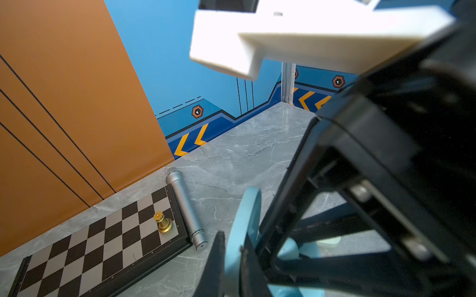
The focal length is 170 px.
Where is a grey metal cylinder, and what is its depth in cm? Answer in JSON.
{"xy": [174, 176], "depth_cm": 45.8}
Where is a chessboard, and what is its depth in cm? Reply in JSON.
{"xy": [106, 256], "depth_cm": 32.9}
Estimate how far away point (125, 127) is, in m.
0.475
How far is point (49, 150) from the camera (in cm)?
39.8
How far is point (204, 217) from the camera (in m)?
0.402
